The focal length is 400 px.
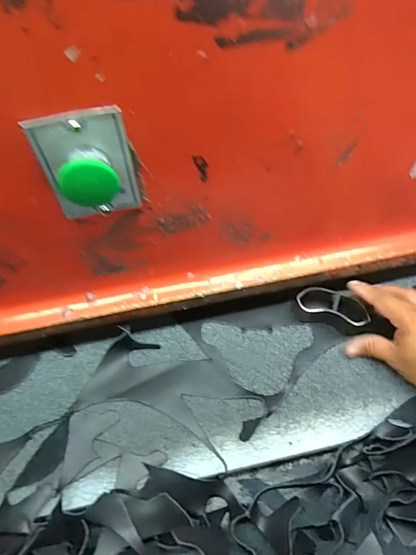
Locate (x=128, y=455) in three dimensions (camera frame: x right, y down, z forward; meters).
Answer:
(-0.081, 0.182, 0.412)

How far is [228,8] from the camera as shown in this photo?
0.218 m

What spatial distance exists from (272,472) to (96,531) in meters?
0.184

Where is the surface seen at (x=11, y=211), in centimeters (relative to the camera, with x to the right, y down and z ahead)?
(-15.0, -5.1, 30.9)

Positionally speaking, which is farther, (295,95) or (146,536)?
(146,536)

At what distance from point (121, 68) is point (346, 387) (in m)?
0.381

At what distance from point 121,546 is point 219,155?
14.32 inches

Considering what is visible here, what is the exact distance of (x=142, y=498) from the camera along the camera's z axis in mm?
391

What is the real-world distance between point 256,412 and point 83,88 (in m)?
0.347

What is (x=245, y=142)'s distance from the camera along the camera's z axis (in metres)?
0.304

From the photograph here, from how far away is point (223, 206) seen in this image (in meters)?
0.356

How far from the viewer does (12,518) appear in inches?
15.19

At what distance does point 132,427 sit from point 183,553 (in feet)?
0.408

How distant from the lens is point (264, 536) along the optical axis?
38.5cm

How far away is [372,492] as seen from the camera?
1.376ft

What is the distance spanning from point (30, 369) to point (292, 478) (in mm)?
314

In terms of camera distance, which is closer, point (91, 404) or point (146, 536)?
point (146, 536)

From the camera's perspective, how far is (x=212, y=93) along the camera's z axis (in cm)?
26.3

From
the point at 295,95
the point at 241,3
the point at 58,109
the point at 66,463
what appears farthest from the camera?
the point at 66,463

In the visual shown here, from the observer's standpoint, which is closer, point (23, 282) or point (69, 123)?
point (69, 123)

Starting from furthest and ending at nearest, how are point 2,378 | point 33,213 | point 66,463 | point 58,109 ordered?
point 2,378 → point 66,463 → point 33,213 → point 58,109

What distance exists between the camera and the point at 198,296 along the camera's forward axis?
17.03 inches

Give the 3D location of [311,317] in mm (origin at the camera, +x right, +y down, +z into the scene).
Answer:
(125, 48, 487)
